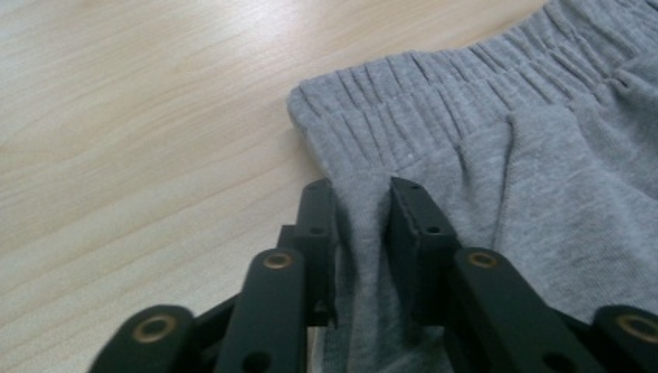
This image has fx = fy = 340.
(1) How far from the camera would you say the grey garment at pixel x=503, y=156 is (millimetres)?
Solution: 118 mm.
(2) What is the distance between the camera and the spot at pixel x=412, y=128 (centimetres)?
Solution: 12.4 cm.
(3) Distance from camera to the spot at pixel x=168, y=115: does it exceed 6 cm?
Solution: Yes.
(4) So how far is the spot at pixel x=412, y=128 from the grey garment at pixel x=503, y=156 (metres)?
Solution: 0.033 m.
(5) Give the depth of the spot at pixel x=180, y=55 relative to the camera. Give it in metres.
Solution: 0.148 m.
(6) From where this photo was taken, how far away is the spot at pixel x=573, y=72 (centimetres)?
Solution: 14.2 cm.
